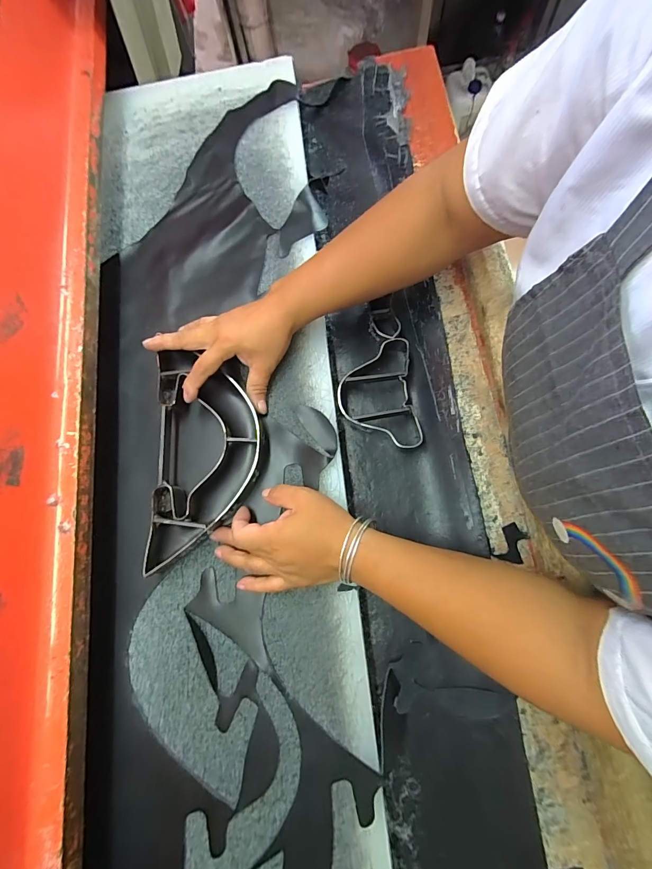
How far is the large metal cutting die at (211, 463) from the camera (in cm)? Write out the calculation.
Endpoints: (167, 351), (151, 575)
Physical span ≈ 25.0 cm
Span in the image = √((167 - 151)² + (575 - 351)²) = 225 px
Focal length ≈ 360 px
Depth = focal length · physical span / span in the image = 360 · 25.0 / 225 = 40.0 cm
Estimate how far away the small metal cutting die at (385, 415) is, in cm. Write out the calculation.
Endpoints: (398, 336), (398, 449)
Physical span ≈ 13.4 cm
Span in the image = 449 - 336 = 113 px
Depth = focal length · physical span / span in the image = 360 · 13.4 / 113 = 42.7 cm
